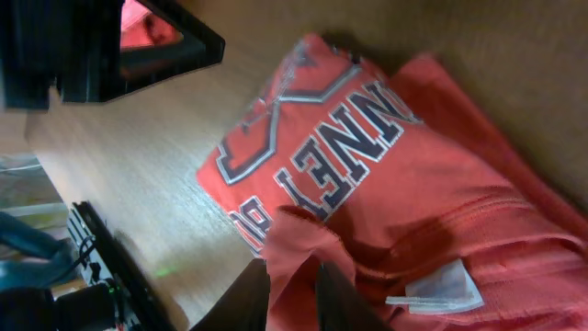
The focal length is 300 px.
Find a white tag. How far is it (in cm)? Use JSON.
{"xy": [446, 281], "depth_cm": 15.7}
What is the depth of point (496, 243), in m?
0.14
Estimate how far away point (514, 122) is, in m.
0.18
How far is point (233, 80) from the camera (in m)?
0.31
